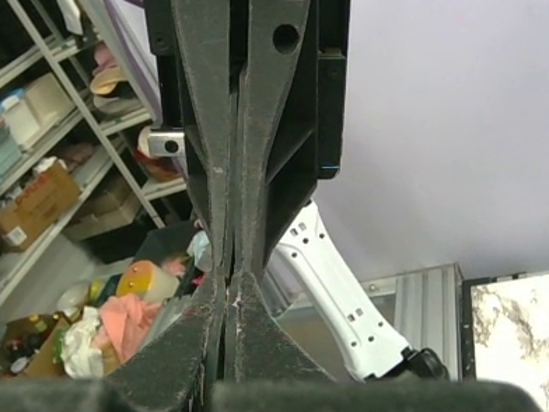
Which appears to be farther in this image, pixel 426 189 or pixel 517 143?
pixel 426 189

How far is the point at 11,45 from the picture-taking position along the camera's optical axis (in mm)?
2637

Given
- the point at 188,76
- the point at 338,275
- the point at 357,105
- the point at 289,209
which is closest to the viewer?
the point at 188,76

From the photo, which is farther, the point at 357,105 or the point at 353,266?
the point at 353,266

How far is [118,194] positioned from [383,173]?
2.298 meters

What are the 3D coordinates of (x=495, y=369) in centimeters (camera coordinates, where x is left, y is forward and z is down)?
(-27.4, 68.9, 20.3)

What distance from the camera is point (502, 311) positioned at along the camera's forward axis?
2.474 ft

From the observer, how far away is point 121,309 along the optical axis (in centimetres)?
215.5

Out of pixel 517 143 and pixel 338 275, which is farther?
pixel 517 143

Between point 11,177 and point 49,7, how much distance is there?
0.881 m

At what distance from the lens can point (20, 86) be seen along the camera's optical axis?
2585 millimetres

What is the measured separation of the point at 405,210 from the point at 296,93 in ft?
2.145

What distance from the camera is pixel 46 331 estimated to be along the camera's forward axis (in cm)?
220.5

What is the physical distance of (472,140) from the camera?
0.727 meters

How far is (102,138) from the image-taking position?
2689 mm

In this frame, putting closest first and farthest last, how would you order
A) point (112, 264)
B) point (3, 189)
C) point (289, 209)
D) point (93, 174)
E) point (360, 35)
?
1. point (289, 209)
2. point (360, 35)
3. point (3, 189)
4. point (93, 174)
5. point (112, 264)

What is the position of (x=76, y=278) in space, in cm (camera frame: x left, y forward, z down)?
(108.3, 296.0, 39.4)

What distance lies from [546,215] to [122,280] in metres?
2.044

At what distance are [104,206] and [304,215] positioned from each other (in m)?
2.475

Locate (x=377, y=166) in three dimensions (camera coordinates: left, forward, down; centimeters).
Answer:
(-14.5, 78.5, -5.6)

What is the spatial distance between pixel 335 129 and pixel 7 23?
281.3cm

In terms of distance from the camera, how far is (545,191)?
74.7cm

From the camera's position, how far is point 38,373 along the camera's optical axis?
2.061 metres
